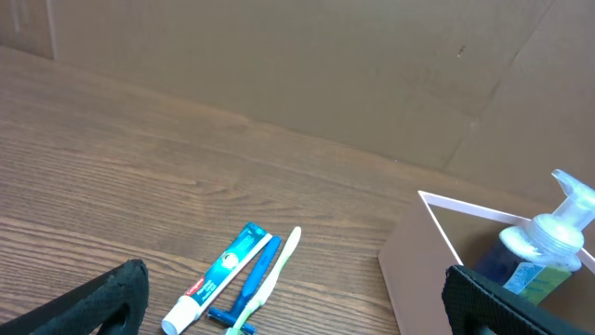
If you measured from the camera, would pixel column 277, row 195 or pixel column 188, row 317 be closer?
[1] pixel column 277, row 195
[2] pixel column 188, row 317
Answer:
[2]
Quick one: depth of pixel column 363, row 319?
[1] 128 centimeters
[2] 29 centimeters
[3] 61 centimeters
[4] 272 centimeters
Answer:
[2]
Give me the depth of pixel column 541, row 194.
[1] 45 centimeters
[2] 104 centimeters
[3] 69 centimeters
[4] 158 centimeters
Answer:
[3]
From where the camera sits, does pixel column 509, row 72 lie nearer than pixel column 570, row 178?
[1] No
[2] Yes
Answer:
[1]
